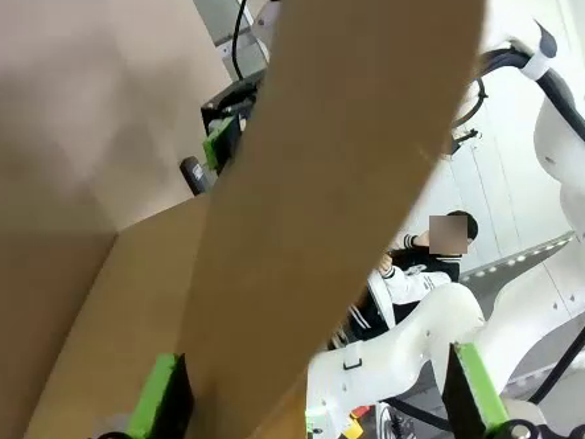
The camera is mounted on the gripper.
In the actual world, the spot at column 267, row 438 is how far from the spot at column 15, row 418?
0.204 m
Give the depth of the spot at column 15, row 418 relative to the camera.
0.206 m
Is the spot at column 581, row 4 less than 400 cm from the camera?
yep
